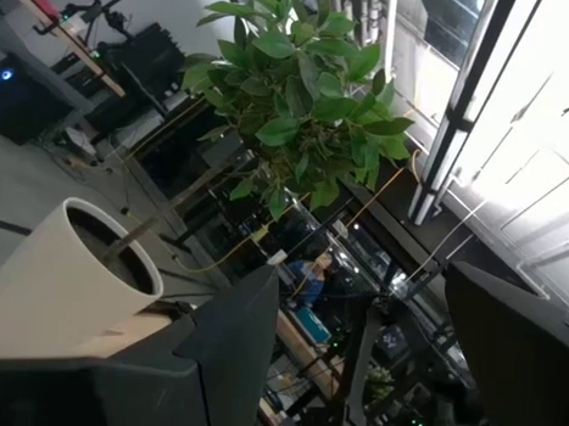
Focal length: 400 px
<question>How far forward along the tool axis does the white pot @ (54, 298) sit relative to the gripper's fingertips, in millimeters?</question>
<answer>Around 203 mm to go.</answer>
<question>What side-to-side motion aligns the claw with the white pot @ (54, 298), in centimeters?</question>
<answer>Around 25.1 cm to the left.</answer>
